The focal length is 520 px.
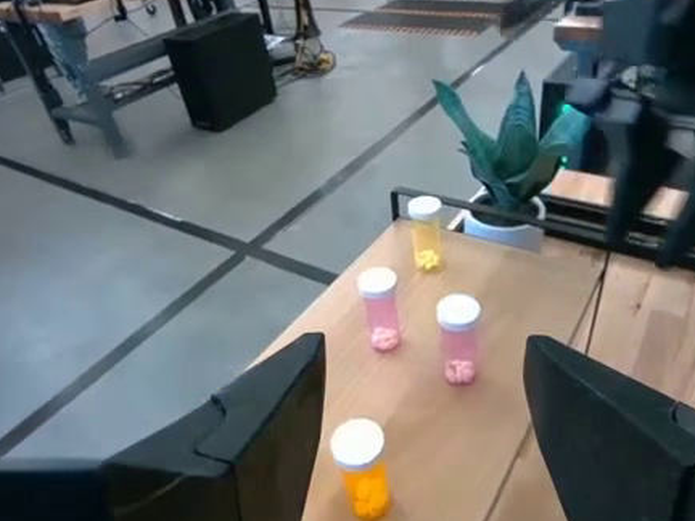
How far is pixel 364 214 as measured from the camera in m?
2.416

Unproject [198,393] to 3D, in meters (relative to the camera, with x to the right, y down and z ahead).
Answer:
(-0.473, 0.426, 1.700)

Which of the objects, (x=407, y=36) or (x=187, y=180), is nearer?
(x=187, y=180)

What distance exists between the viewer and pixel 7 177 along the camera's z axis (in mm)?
3297

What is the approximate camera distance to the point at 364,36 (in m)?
4.723

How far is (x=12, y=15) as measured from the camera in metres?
3.207

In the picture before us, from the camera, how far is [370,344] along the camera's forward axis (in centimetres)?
38.8

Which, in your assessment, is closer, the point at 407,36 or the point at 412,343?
the point at 412,343

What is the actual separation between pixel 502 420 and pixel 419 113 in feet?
10.196

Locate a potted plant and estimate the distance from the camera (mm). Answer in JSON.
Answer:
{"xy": [504, 137], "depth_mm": 554}

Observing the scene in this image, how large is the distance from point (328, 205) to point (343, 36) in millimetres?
2883

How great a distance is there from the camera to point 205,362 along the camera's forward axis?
71.16 inches

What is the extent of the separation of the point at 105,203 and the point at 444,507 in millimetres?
2931

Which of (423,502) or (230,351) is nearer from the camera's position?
(423,502)

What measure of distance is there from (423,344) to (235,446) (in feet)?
1.072

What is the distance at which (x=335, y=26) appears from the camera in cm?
505.2

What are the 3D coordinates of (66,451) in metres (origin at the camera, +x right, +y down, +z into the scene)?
(-0.837, 0.571, 1.606)

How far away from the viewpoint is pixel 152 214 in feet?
8.850
